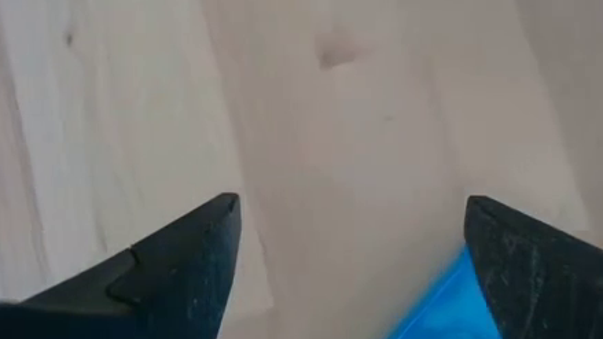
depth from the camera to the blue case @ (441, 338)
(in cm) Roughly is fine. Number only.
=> 18
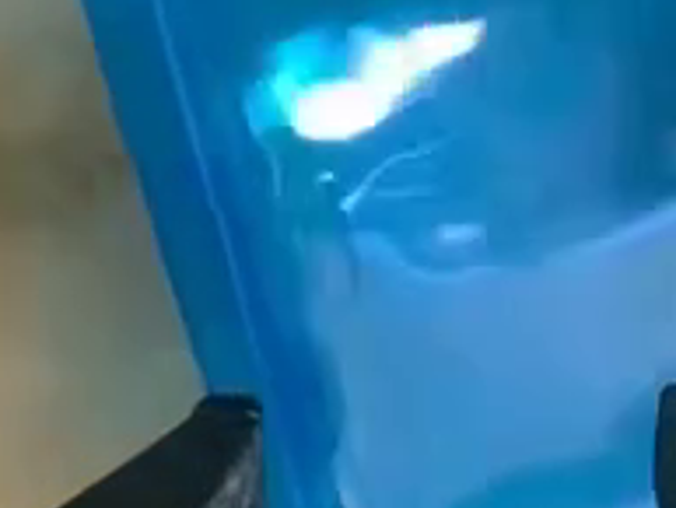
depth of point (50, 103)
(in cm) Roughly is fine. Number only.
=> 15
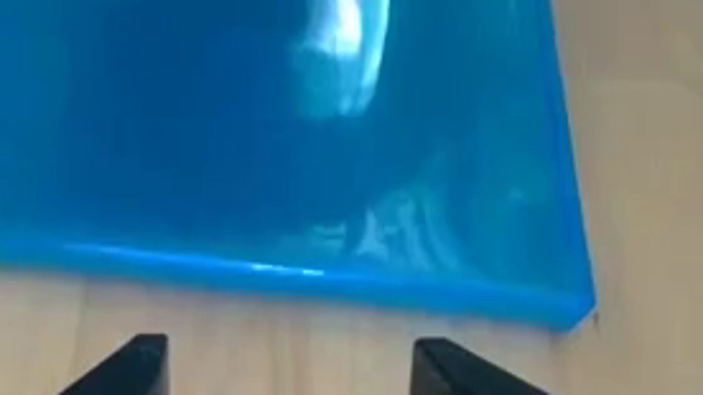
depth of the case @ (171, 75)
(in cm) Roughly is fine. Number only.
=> 20
